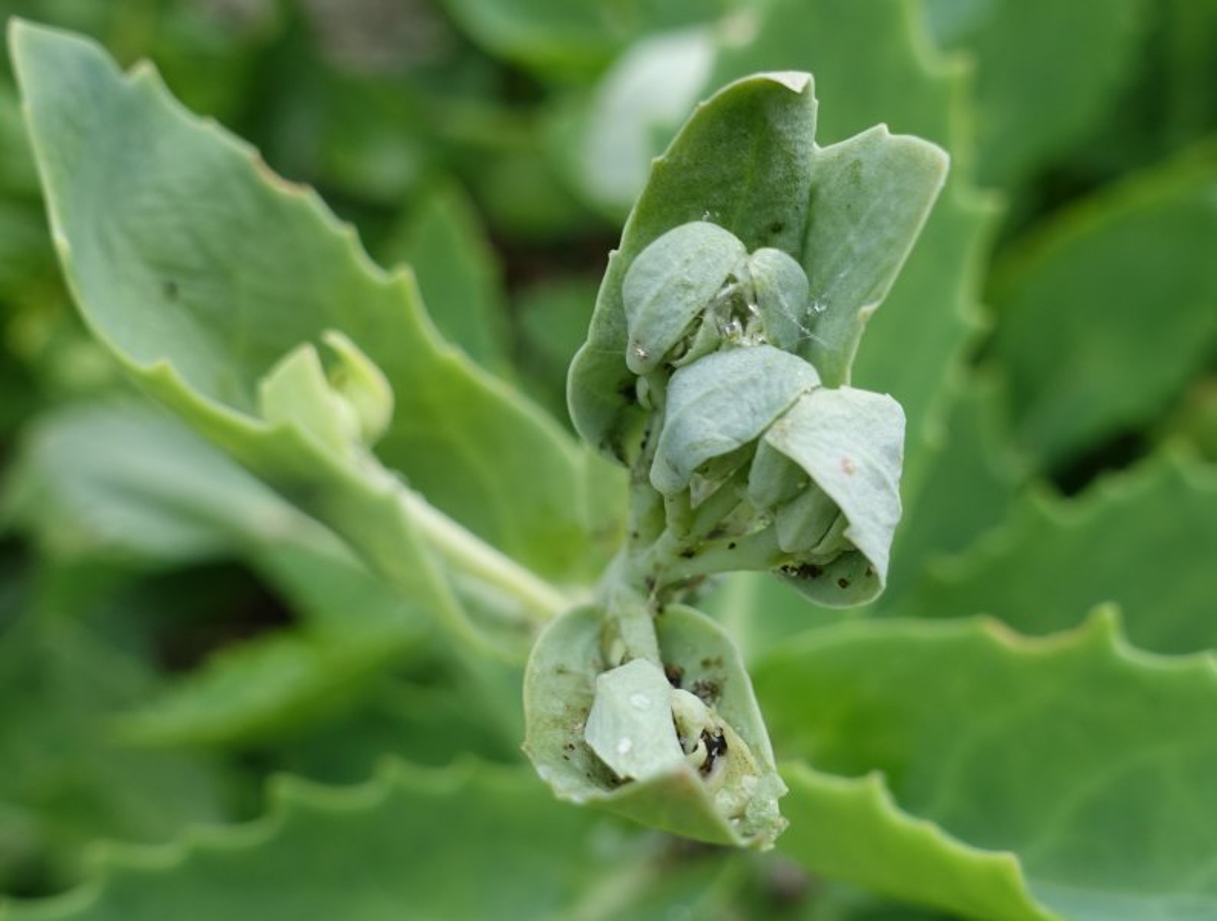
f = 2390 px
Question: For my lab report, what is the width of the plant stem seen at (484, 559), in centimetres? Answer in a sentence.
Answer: The estimated width of the plant stem seen at (484, 559) is 0.3 cm.

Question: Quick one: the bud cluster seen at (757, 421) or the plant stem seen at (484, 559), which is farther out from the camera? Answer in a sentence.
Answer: In this photo, of the plant stem seen at (484, 559) and the bud cluster seen at (757, 421), the more distant one is the plant stem.

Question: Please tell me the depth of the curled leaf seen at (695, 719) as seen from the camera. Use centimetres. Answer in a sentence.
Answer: The estimated depth of the curled leaf seen at (695, 719) from the camera is 17.1 cm.

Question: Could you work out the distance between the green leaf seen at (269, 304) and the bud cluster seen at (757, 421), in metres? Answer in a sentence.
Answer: The distance from the green leaf seen at (269, 304) to the bud cluster seen at (757, 421) is 0.072 m.

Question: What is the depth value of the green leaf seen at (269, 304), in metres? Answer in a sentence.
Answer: In this image, the depth of the green leaf seen at (269, 304) is roughly 0.219 m.

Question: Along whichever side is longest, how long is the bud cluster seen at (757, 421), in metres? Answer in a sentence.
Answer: Measured end to end, the bud cluster seen at (757, 421) is approximately 0.028 m.

